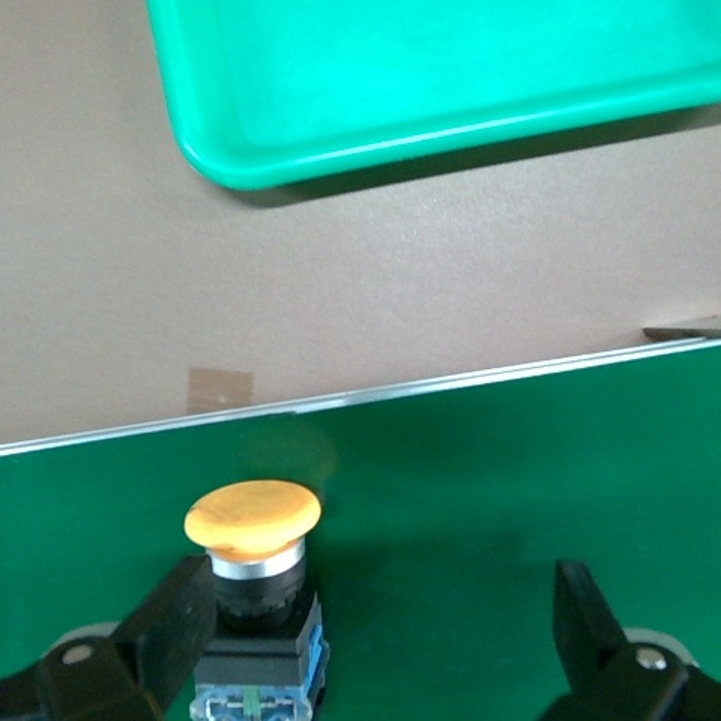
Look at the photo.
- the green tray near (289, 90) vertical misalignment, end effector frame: Up: 16.5 centimeters
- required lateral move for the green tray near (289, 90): Left
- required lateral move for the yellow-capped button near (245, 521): Left
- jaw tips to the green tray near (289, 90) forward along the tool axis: 10.3 centimeters
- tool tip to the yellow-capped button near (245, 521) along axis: 0.8 centimeters
